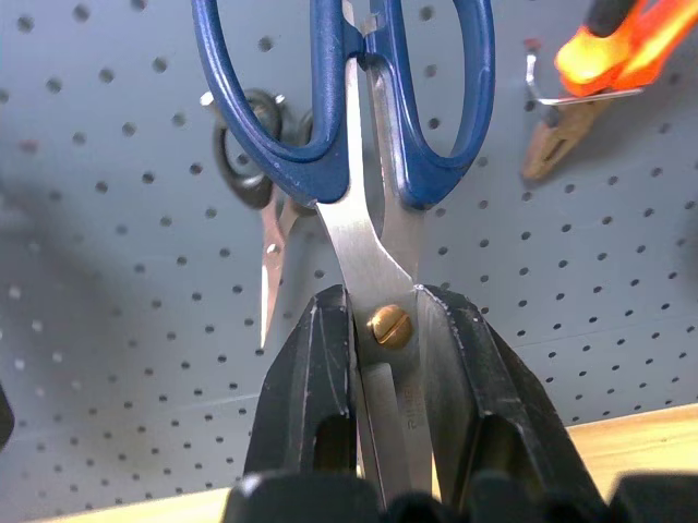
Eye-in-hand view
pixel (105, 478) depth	13.3 in
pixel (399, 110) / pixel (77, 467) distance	14.9 in
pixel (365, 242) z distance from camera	3.8 in
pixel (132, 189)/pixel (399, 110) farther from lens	Pixel (132, 189)
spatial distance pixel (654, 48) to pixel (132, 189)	9.3 in
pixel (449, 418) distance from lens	3.0 in
